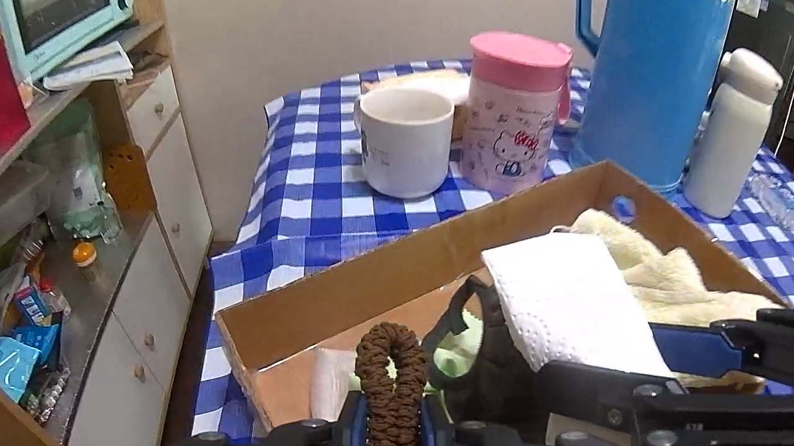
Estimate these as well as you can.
If we want the tall blue thermos and the brown hair scrunchie less likely to touch, which way should the tall blue thermos be nudged sideways in the picture, left or right?
=> right
To slide the pink Hello Kitty cup toward the white bottle at (733, 132), which way should I push it, right or left, from the camera's view?
=> right
If I want to set a napkin beside the pink Hello Kitty cup on the side facing the tall blue thermos, which side of the pink Hello Kitty cup is that in the image, left or right?
=> right
If the items were numbered upward starting from the bottom of the picture, which of the brown hair scrunchie or the tall blue thermos gets the larger number?
=> the tall blue thermos
Suppose the white mug and the white bottle at (733, 132) swapped positions. From the camera's view, which side of the white bottle at (733, 132) would the white mug sit on, right or left?
=> right
